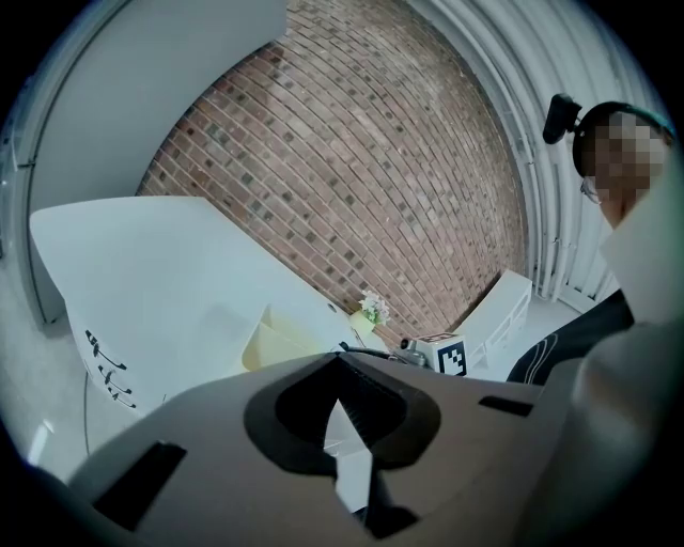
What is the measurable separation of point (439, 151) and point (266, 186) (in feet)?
2.815

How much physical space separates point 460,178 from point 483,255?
628 mm

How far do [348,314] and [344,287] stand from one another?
148mm

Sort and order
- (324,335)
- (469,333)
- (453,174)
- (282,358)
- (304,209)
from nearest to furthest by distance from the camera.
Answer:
(282,358), (324,335), (304,209), (453,174), (469,333)

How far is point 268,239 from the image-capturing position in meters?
0.639

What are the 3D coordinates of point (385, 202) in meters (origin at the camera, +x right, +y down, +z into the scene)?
(0.201, -0.321, 0.689)

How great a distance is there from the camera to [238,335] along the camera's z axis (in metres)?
0.257

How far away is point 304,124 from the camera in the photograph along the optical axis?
49.8 cm

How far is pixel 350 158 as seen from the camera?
1.928 ft

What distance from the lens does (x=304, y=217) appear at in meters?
0.640

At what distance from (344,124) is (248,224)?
57.8 cm

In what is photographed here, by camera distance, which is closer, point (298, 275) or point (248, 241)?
point (248, 241)

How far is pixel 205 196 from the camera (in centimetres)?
50.7

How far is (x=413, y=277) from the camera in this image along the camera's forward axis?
88.8cm

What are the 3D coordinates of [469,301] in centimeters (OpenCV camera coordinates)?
(107.8, 24.8, 113.3)

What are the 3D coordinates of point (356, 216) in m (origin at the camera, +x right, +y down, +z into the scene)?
(0.067, -0.248, 0.687)

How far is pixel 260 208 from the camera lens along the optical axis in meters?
0.587

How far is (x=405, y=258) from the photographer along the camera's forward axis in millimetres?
827

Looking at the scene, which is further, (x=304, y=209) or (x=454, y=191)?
(x=454, y=191)

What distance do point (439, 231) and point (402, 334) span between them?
2.404 ft

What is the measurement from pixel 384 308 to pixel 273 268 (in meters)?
0.534

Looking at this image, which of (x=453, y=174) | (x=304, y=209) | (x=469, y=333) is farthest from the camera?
(x=469, y=333)

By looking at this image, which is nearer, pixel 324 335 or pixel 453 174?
pixel 324 335
